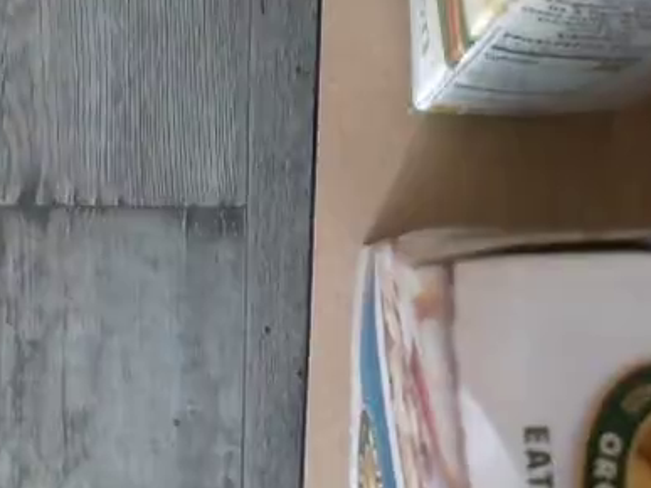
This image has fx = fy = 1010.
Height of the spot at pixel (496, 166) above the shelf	0 millimetres
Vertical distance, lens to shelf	313 millimetres
